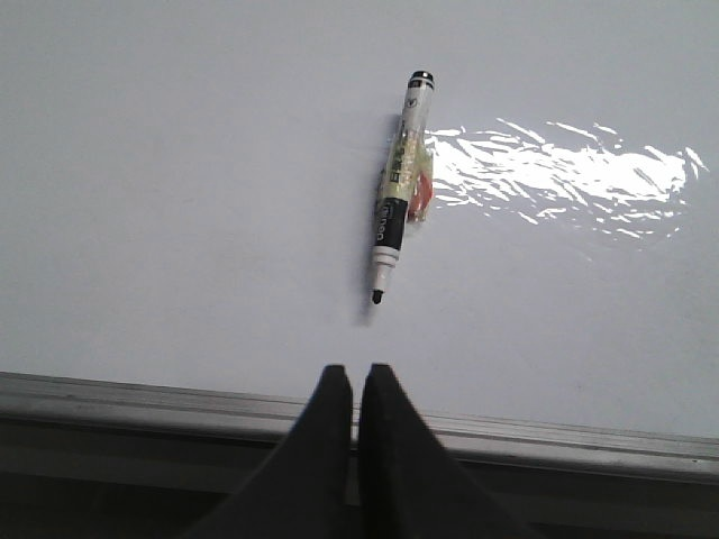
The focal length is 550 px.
Comparing how far point (14, 211) and point (475, 505) are from the camera, the farther is point (14, 211).
Comparing how far point (379, 238) and point (324, 391) are from the camera, the farther is point (379, 238).
Comparing how far point (251, 370) and point (422, 492) are from the camera, the farther is point (251, 370).
The distance from the camera to point (338, 148) comes out to 0.329 m.
The straight-line distance between point (324, 391) and point (251, 370) is 0.196 m.
The Euclidean distance from point (379, 238) to point (475, 505) measures 0.224 m.
The distance separating point (338, 148) and point (422, 492) is roughly 0.275 m.
